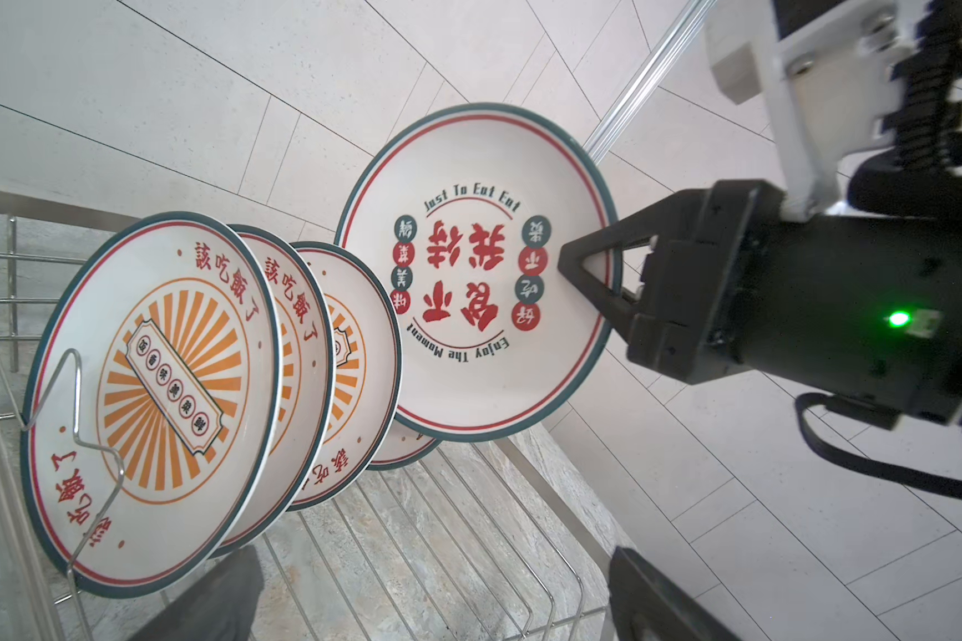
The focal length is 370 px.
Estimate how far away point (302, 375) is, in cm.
20.0
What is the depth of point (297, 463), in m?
0.19
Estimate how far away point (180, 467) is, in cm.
18.9
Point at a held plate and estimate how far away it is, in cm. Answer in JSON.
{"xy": [477, 270], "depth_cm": 25.2}
